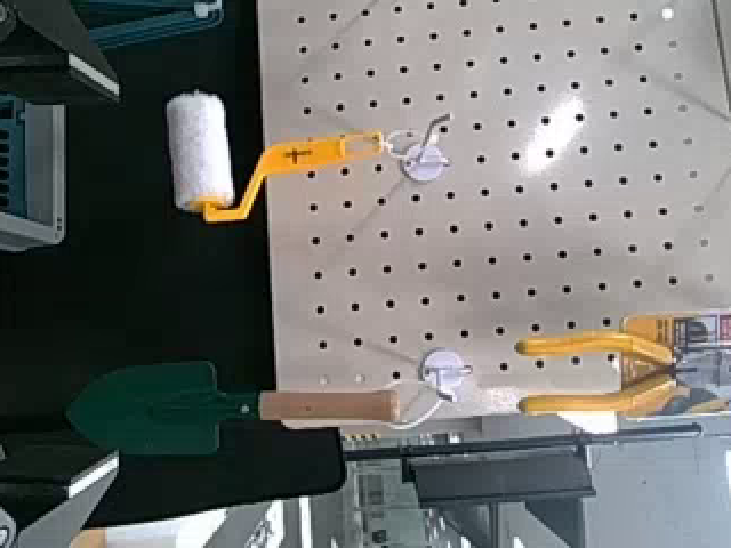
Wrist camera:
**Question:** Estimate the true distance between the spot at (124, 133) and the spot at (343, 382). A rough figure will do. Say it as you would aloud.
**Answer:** Thirty centimetres

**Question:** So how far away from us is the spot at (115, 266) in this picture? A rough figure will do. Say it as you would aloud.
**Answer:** Forty-three centimetres

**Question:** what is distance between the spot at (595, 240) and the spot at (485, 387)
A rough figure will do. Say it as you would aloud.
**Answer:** Fifteen centimetres

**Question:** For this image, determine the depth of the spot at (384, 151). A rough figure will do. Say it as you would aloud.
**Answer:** Forty-two centimetres

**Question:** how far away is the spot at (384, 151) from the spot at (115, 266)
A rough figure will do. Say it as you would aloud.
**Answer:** Twenty-five centimetres

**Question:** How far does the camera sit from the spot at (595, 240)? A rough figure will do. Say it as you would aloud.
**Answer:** Forty-one centimetres

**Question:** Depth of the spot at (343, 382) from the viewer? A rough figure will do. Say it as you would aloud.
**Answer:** Forty centimetres

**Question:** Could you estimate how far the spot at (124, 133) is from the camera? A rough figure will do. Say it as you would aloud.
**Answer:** Forty-four centimetres

